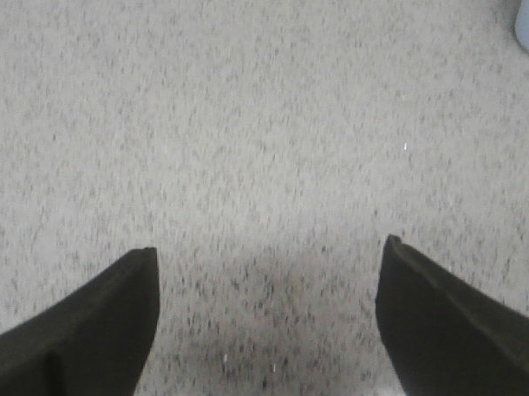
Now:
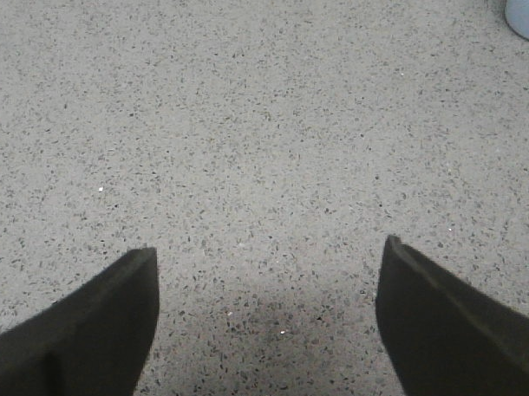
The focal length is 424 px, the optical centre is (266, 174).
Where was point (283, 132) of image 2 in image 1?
[278, 164]
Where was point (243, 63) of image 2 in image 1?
[237, 87]
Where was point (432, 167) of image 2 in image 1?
[433, 202]
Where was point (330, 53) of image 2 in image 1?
[328, 75]
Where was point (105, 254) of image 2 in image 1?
hidden
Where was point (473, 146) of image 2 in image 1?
[477, 179]
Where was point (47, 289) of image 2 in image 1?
hidden
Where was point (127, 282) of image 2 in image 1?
on the gripper
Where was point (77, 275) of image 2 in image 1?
hidden
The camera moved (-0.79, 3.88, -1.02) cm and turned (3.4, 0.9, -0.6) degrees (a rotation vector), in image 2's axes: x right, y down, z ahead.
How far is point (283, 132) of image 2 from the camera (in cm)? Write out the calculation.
In image 1: (278, 164)
Lens distortion: small
With the camera's turn undone = (278, 164) rotated by (-3.4, -0.9, 0.6) degrees = (271, 189)
Disparity in y = 189 - 132 = 57 px
Pixels from centre = 189 - 174 = 15 px
Depth = (focal length * move down - pixels from centre * move ahead) / disparity = (424 * 3.88 - 15 * (-1.02)) / 57 = (1645.12 - (-15.3)) / 57 = 1660.42 / 57 = 29.1 cm
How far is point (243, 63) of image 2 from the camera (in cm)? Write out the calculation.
In image 1: (237, 87)
Lens distortion: small
With the camera's turn undone = (237, 87) rotated by (-3.4, -0.9, 0.6) degrees = (231, 113)
Disparity in y = 113 - 63 = 50 px
Pixels from centre = 113 - 174 = -61 px
Depth = (focal length * move down - pixels from centre * move ahead) / disparity = (424 * 3.88 - (-61) * (-1.02)) / 50 = (1645.12 - 62.22) / 50 = 1582.9 / 50 = 31.7 cm
